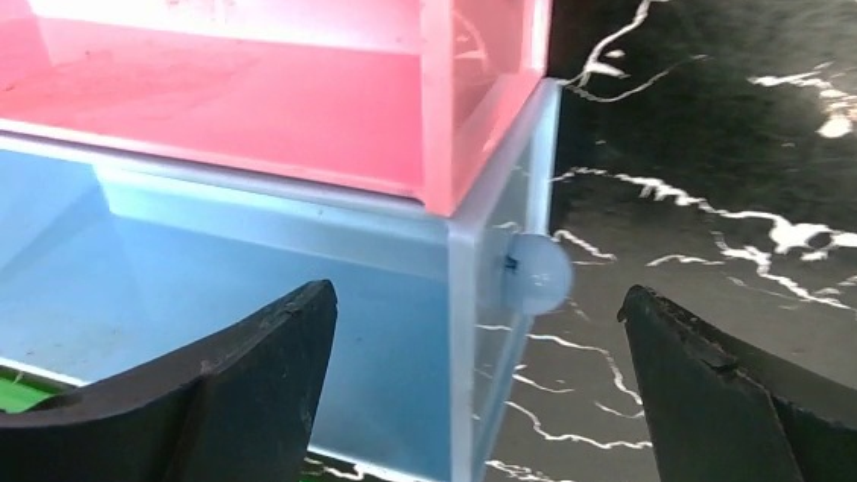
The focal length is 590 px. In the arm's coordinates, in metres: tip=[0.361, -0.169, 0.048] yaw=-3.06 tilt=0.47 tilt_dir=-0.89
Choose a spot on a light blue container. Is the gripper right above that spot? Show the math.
Light blue container: pixel (132, 257)
Where the gripper would land: (514, 230)
Offset right in the image: about -0.118 m
Offset up in the image: about -0.013 m
Image right, in the arm's axes = (cos(yaw), sin(yaw)) = (cos(-3.06), sin(-3.06)) = (-0.997, -0.082)
Image up, in the arm's axes = (-sin(yaw), cos(yaw)) = (0.082, -0.997)
Move = offset right * image right + offset up * image up = -0.118 * (-0.997, -0.082) + (-0.013) * (0.082, -0.997) = (0.117, 0.023) m
Goal = tip + move = (0.361, -0.169) + (0.117, 0.023) = (0.478, -0.146) m
Distance to move = sqrt(0.117^2 + 0.023^2) = 0.119 m
Lined up (within 0.02 m)? 0.119 >= 0.02, so no
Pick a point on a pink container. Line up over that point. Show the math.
Pink container: pixel (278, 11)
Where the gripper would land: (514, 230)
Offset right in the image: about -0.067 m
Offset up in the image: about 0.061 m
Image right, in the arm's axes = (cos(yaw), sin(yaw)) = (cos(-3.06), sin(-3.06)) = (-0.997, -0.082)
Image up, in the arm's axes = (-sin(yaw), cos(yaw)) = (0.082, -0.997)
Move = offset right * image right + offset up * image up = -0.067 * (-0.997, -0.082) + 0.061 * (0.082, -0.997) = (0.072, -0.055) m
Goal = tip + move = (0.361, -0.169) + (0.072, -0.055) = (0.433, -0.224) m
Distance to move = sqrt(0.072^2 + (-0.055)^2) = 0.091 m
Lined up before moving (within 0.02 m)? 0.091 >= 0.02, so no
